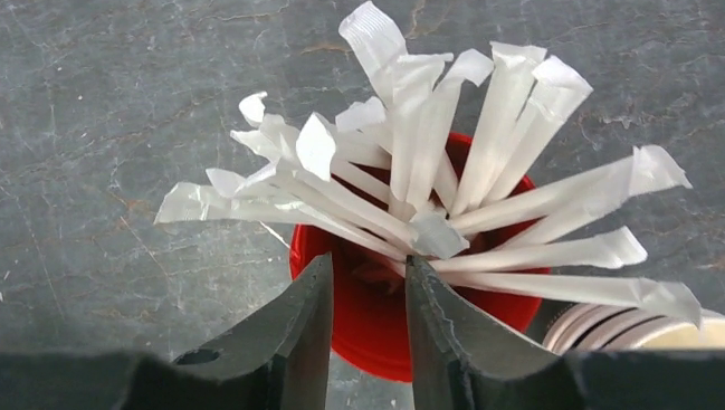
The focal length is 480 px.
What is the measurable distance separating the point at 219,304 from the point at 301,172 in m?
0.252

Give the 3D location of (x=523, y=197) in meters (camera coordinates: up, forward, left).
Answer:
(0.003, 0.174, -0.059)

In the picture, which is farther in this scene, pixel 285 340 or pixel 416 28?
pixel 416 28

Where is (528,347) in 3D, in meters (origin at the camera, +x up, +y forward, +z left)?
(-0.023, 0.078, -0.027)

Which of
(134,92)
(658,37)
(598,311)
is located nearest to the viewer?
(598,311)

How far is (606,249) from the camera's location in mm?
159

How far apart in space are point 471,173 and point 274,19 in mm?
236

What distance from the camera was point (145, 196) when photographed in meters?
0.360

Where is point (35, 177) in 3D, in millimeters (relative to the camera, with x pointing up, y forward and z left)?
(21, 367, 246)

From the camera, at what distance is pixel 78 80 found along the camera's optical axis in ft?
1.182

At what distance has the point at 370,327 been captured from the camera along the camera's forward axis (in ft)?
0.705

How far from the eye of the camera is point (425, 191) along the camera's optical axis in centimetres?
16.8

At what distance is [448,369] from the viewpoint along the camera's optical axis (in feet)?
0.223

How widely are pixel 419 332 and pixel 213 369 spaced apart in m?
0.053

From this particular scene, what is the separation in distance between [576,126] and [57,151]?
0.379 metres

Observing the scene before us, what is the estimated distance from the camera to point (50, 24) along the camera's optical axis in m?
0.360

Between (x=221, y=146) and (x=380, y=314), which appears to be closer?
(x=380, y=314)

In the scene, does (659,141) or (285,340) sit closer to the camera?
(285,340)

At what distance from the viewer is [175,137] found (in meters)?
0.356

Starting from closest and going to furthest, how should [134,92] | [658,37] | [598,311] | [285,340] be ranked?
[285,340] < [598,311] < [658,37] < [134,92]

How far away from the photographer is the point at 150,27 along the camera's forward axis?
354 mm

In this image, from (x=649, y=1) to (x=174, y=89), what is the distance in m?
0.339

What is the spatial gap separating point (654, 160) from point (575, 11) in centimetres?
23.8
